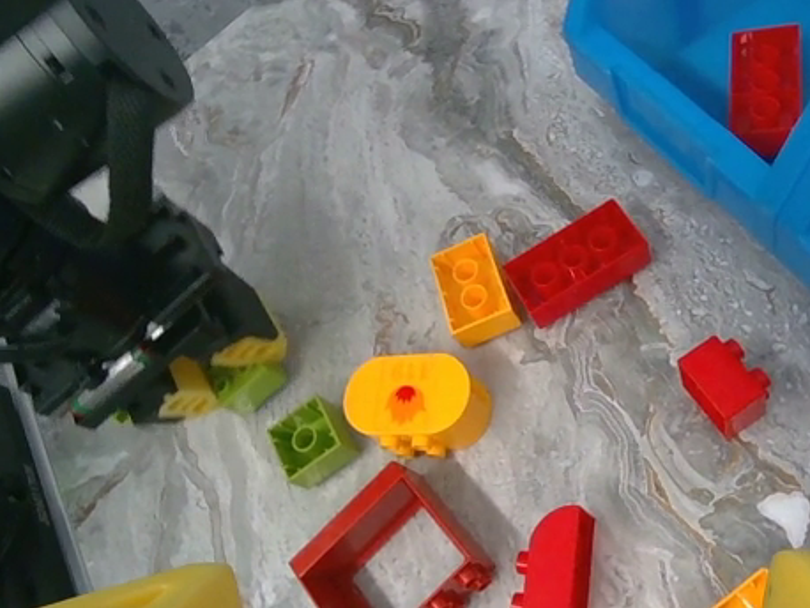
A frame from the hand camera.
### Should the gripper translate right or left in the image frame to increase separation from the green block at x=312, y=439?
Right.

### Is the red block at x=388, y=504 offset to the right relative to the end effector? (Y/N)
N.

